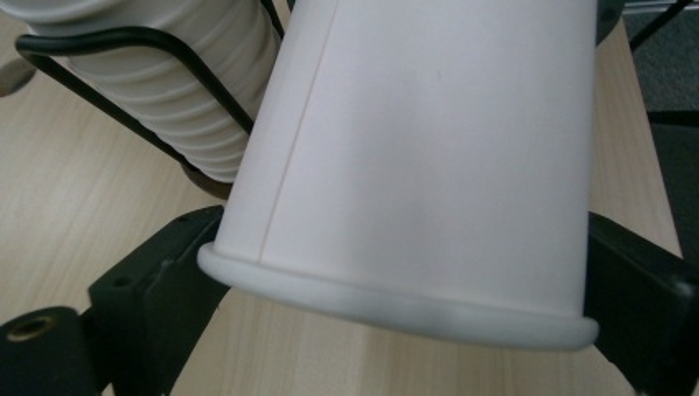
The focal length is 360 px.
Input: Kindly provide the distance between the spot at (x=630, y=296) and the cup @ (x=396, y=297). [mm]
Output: Around 45 mm.
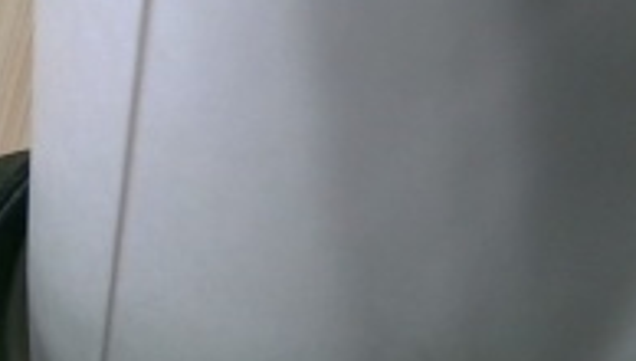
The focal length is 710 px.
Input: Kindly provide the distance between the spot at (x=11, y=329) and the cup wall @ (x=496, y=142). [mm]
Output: Around 58 mm.
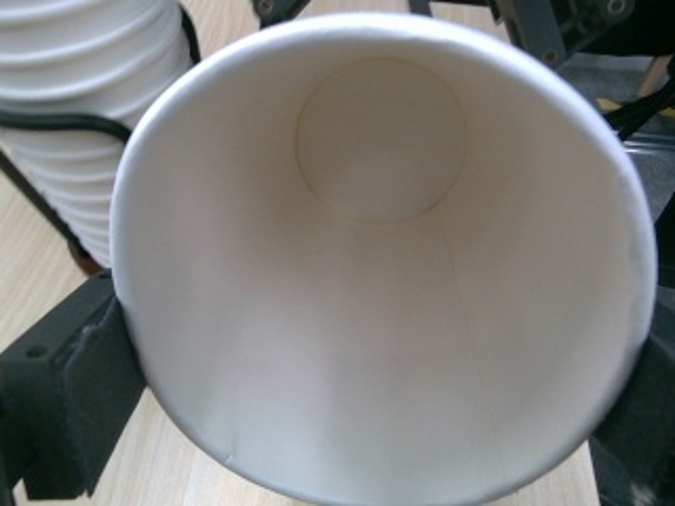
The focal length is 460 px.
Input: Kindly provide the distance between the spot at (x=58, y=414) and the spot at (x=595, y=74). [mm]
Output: Around 1832 mm.
